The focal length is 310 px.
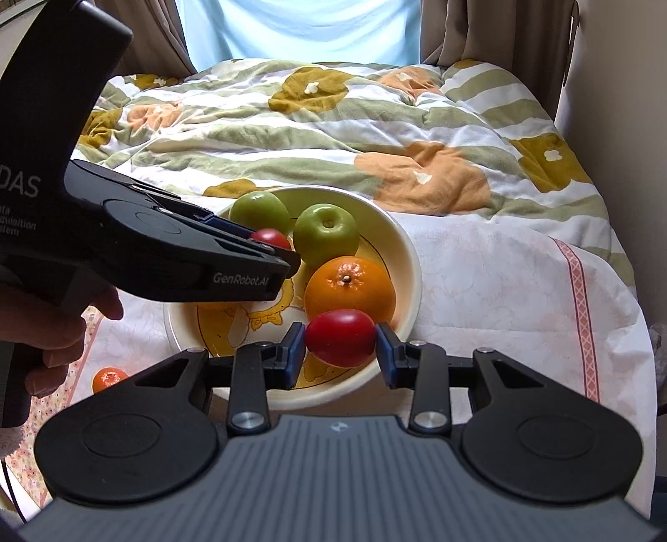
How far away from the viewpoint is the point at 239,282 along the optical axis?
0.380ft

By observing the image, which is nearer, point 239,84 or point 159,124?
point 159,124

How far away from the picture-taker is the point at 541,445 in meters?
0.04

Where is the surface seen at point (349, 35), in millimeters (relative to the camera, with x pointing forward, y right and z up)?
(1139, 57, 991)

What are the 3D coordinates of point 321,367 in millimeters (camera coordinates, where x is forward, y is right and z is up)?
(209, -11, -78)

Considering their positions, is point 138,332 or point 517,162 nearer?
point 138,332

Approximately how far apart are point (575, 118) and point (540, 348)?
113.8cm

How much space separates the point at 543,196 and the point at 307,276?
0.57 meters

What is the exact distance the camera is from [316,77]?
33.02 inches

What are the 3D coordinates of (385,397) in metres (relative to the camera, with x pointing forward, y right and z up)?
(0.200, 0.034, -0.099)

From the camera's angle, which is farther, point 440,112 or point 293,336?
point 440,112

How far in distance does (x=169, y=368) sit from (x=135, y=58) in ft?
5.84

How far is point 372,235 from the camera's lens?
0.882ft

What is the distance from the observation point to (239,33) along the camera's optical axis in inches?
46.48

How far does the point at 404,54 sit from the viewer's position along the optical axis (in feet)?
3.79

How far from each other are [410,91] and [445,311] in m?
0.84

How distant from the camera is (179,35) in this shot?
3.601 feet

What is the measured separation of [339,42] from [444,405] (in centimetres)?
149.5

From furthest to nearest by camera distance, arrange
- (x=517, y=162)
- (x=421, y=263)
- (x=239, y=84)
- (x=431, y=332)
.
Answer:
(x=239, y=84) → (x=517, y=162) → (x=421, y=263) → (x=431, y=332)

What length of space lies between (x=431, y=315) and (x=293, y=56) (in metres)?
1.44

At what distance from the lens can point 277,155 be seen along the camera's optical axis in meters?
0.69

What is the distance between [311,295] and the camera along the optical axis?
0.20 m

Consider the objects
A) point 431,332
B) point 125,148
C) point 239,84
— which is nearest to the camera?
point 431,332
